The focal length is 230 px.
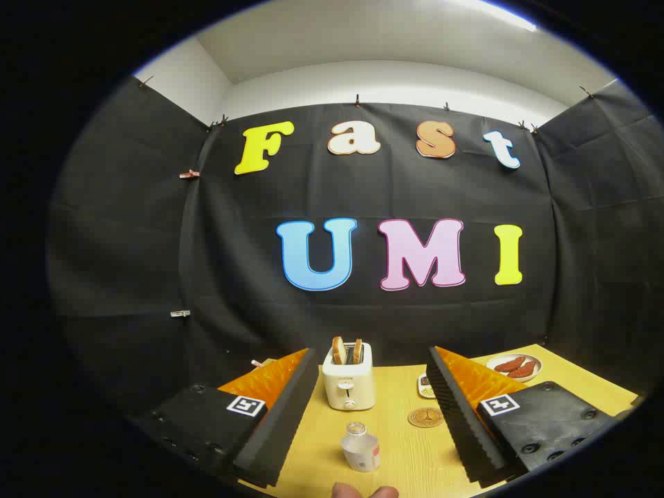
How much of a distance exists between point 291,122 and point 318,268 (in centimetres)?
90.0

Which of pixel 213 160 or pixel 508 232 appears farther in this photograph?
pixel 213 160

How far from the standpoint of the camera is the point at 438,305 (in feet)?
2.623

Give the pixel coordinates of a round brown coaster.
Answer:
(425, 417)

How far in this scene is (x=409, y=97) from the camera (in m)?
1.026

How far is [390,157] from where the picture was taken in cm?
92.9

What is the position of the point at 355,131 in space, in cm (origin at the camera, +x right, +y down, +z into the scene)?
(8.3, -67.1, 98.1)

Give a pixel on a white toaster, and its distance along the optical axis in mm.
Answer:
[348,380], 452 mm

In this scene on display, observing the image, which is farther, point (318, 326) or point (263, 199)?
point (263, 199)

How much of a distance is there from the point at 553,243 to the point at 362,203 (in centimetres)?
107.2

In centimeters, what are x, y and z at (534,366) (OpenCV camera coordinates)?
(64.0, 45.3, 41.8)

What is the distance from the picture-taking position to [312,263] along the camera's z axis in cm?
88.2

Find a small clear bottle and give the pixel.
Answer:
[360,447]

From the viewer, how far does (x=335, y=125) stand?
100.3 centimetres

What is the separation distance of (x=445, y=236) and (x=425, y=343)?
0.516 metres

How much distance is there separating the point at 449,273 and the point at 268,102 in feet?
5.036

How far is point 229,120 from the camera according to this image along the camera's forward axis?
1.130 m

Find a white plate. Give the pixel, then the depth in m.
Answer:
[514, 366], 0.470 m

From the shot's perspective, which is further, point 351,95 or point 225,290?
point 351,95

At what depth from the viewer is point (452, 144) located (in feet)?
3.011

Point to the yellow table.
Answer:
[406,453]

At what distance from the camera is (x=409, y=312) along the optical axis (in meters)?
0.808
